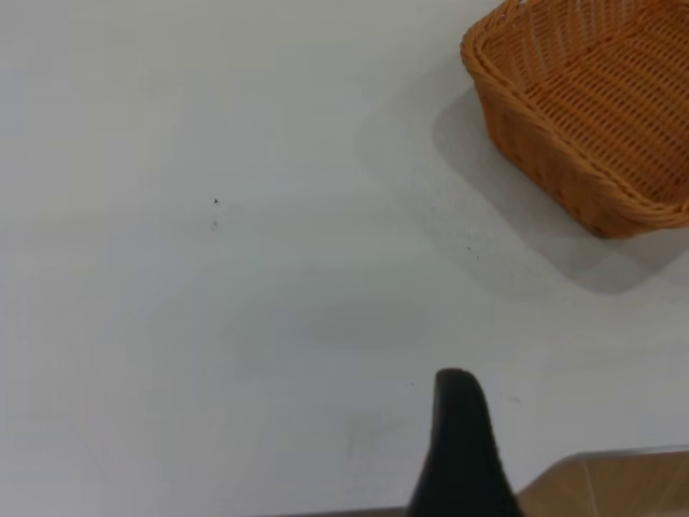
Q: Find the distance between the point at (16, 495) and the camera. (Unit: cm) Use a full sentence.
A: Looking through the camera, the point at (16, 495) is about 41.3 cm away.
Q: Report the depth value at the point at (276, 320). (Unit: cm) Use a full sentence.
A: The point at (276, 320) lies at roughly 46.3 cm from the camera.
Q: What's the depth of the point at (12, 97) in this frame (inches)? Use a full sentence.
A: Seen from the camera, the point at (12, 97) lies at a depth of 21.6 in.
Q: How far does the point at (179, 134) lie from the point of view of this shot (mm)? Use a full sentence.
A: In this image, the depth of the point at (179, 134) is roughly 531 mm.
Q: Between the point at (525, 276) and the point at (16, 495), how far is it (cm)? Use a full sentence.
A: Measured in 3D, the distance from the point at (16, 495) to the point at (525, 276) is 36.5 cm.
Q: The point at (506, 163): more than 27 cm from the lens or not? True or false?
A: true
